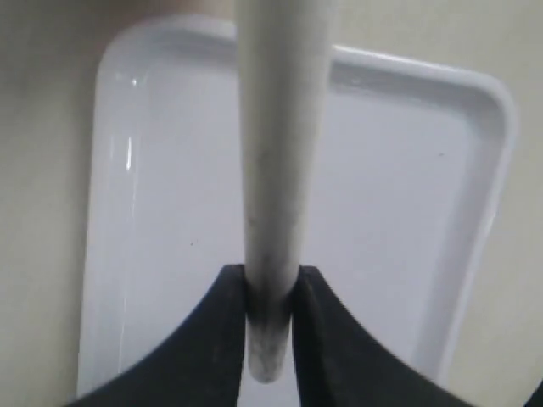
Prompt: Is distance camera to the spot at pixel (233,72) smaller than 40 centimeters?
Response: Yep

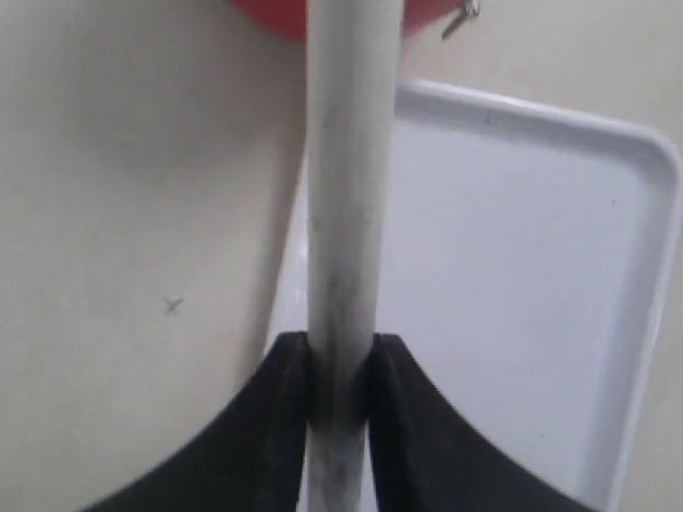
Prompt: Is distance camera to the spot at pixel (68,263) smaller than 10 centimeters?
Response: Nope

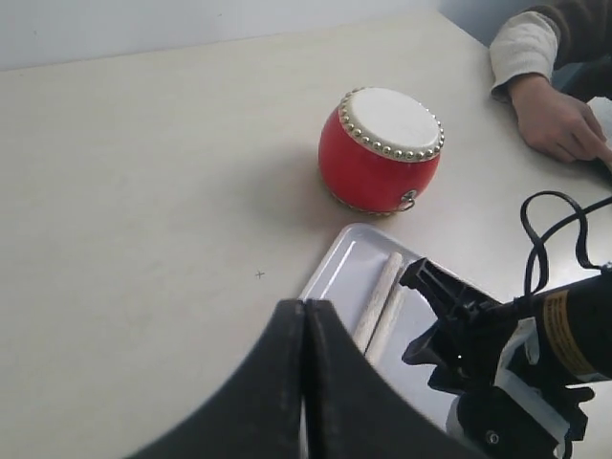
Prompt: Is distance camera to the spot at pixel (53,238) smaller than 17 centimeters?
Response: Nope

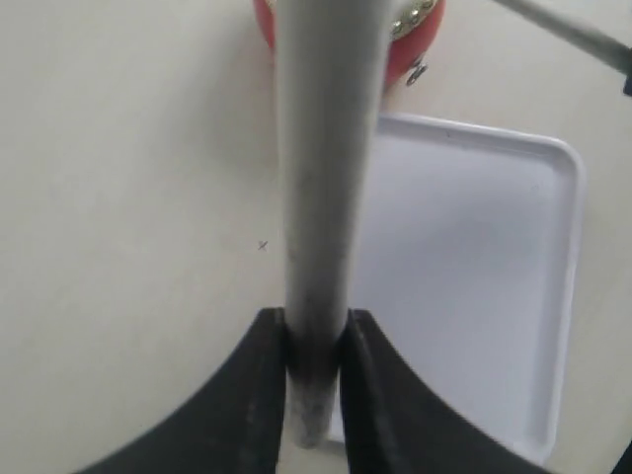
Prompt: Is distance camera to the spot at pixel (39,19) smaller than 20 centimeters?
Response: Nope

